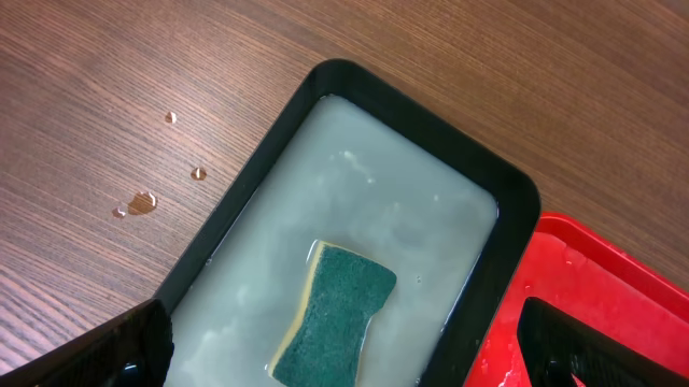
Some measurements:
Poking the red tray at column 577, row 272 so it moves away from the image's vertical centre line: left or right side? Left.
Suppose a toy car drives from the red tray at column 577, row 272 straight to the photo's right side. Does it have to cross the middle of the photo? No.
